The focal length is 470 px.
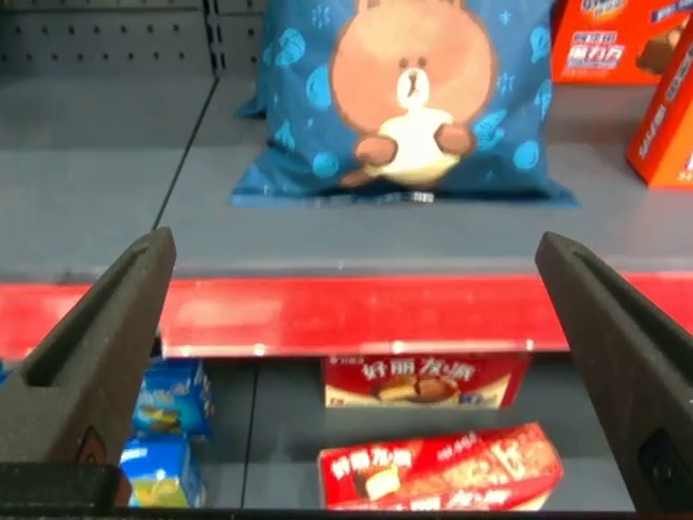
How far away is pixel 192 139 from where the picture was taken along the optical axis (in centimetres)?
36.7

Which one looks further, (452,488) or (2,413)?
(452,488)

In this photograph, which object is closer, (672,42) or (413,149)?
(413,149)

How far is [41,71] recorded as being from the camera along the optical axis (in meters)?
0.47

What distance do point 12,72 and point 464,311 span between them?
1.669 ft

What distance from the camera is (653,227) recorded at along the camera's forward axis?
11.01 inches

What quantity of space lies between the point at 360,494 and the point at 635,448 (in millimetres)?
409

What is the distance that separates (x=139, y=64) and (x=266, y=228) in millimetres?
310

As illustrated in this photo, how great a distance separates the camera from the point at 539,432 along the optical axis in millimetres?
514

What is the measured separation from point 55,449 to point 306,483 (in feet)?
1.80

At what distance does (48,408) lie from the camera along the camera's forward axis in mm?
70

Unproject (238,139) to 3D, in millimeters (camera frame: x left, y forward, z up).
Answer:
(84, 362, 94)

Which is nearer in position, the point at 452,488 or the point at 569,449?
the point at 452,488

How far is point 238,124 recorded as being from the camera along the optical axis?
382 millimetres

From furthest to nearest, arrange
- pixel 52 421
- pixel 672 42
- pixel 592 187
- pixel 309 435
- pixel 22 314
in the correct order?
pixel 309 435
pixel 672 42
pixel 592 187
pixel 22 314
pixel 52 421

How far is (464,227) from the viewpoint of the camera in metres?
0.28

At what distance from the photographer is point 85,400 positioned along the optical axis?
0.07 metres

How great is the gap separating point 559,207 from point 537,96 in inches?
2.80

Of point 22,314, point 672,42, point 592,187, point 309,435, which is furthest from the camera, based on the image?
point 309,435

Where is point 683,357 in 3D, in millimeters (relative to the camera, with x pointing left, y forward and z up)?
(-59, 86, -17)

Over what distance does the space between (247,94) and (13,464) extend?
0.42 metres

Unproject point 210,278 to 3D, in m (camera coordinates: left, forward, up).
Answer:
(0.073, 0.250, -0.010)

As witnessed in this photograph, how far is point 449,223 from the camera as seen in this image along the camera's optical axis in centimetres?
28.2
